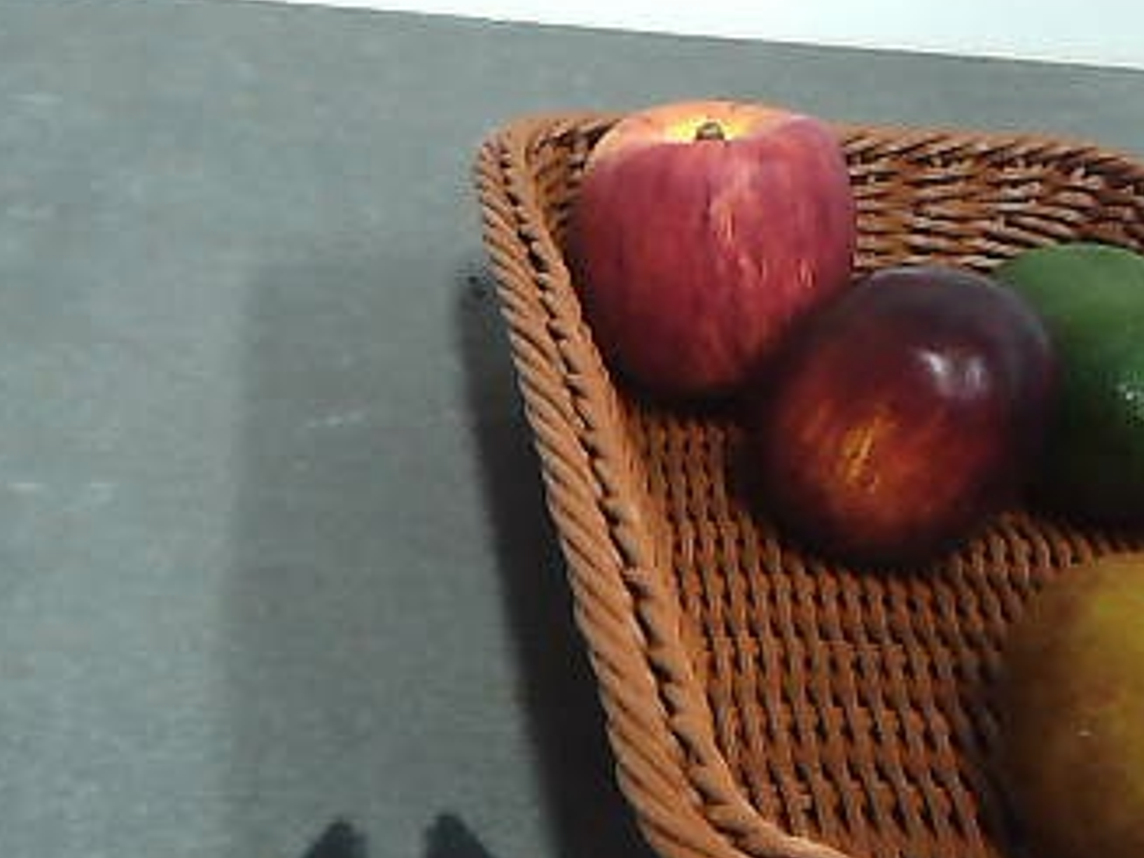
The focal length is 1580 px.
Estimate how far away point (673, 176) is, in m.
0.369
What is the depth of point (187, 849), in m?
0.276
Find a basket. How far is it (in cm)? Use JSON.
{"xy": [655, 695], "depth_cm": 22.7}
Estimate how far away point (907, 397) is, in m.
0.321
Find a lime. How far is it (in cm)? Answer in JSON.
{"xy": [1135, 369], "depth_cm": 34.3}
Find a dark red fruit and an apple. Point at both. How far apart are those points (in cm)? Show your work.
Dark red fruit: at (904, 404), depth: about 32.1 cm
Apple: at (711, 246), depth: about 36.4 cm
Gap in the image plane: about 4.9 cm
Depth gap = 36.4 - 32.1 = 4.3 cm
Straight-line distance = sqrt(gap in the image plane^2 + depth gap^2) = sqrt(4.9^2 + 4.3^2) = 6.5 cm
